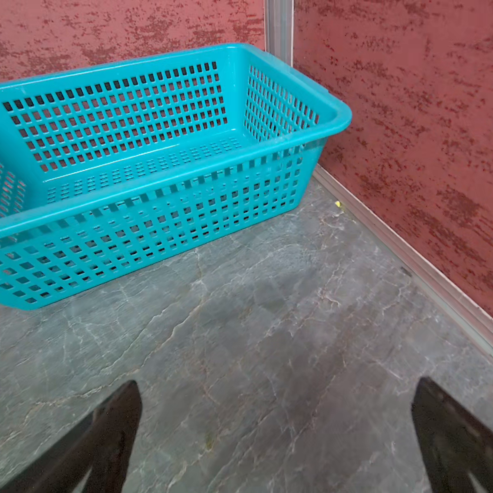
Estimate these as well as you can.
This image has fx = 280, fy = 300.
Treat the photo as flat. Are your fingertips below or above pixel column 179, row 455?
above
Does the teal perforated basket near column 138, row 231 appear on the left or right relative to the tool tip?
left
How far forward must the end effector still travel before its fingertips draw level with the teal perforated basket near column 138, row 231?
142 millimetres
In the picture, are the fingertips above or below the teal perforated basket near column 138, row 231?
below
